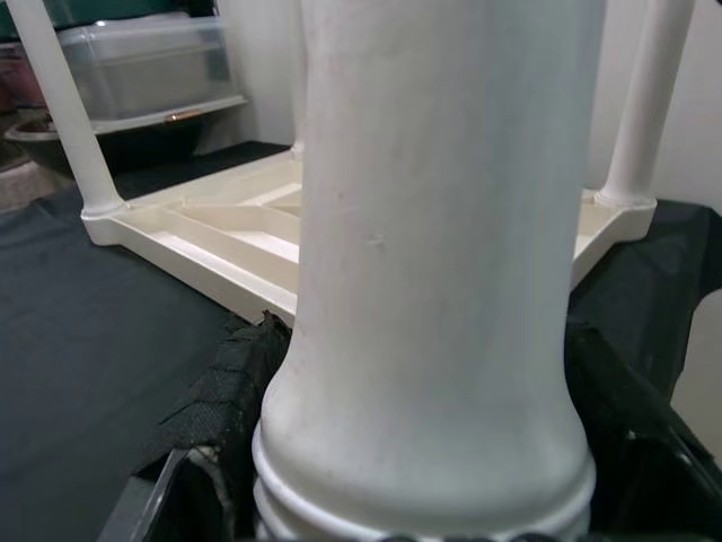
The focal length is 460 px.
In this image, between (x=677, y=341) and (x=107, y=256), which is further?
(x=107, y=256)

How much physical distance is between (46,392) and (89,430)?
0.216 ft

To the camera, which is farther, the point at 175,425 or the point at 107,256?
the point at 107,256

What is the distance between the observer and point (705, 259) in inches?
17.56

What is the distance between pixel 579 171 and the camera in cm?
6.4

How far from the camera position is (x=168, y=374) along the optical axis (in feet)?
1.104

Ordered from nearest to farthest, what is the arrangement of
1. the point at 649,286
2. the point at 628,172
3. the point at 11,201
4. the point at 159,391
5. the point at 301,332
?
the point at 301,332 < the point at 159,391 < the point at 649,286 < the point at 628,172 < the point at 11,201

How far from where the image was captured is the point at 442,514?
55 mm

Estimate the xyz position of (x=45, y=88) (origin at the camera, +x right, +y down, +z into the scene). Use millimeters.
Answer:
(-347, -198, 496)

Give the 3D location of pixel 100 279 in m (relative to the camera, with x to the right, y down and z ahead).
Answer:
(-0.280, 0.009, 0.485)

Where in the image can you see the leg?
(440, 283)

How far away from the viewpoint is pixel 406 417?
2.21 inches

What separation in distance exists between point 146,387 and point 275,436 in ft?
0.998

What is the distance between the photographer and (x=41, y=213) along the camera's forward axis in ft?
2.273

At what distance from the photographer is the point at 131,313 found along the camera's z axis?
0.418 meters

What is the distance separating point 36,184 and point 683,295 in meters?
1.105

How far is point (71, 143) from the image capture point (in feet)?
1.730

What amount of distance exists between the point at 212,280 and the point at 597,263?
36.2 centimetres
